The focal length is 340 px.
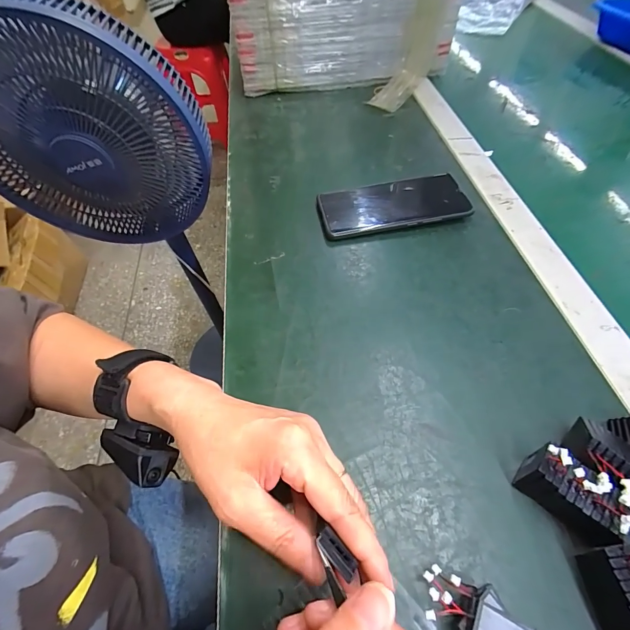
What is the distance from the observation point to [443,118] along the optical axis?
1.631 ft

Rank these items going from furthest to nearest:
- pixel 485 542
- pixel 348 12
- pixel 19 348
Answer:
1. pixel 348 12
2. pixel 19 348
3. pixel 485 542

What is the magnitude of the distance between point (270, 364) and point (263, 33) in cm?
49.5

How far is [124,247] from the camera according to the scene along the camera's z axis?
1404mm

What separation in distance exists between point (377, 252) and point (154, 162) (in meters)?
0.326

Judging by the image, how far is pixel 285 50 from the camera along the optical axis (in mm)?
516

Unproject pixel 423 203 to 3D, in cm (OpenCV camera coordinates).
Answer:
(12.1, -12.4, 38.1)

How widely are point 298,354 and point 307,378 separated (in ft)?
0.076

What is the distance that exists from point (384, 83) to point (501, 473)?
58.2 centimetres

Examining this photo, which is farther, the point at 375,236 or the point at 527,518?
the point at 375,236

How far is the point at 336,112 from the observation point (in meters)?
0.539

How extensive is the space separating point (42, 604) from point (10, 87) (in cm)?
48.6

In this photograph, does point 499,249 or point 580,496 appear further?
point 499,249

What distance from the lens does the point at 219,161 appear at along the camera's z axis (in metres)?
1.673

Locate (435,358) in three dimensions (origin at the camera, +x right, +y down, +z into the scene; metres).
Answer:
(0.100, 0.036, 0.284)

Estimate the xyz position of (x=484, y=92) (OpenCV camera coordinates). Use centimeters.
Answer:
(27.1, -35.5, 54.6)

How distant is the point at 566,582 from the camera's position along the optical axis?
201 millimetres

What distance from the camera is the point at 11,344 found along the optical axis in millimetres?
260

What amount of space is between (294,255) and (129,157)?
0.897ft

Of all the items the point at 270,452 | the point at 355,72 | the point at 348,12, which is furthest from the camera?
the point at 355,72

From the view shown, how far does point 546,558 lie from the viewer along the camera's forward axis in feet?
0.683

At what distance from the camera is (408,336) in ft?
0.971
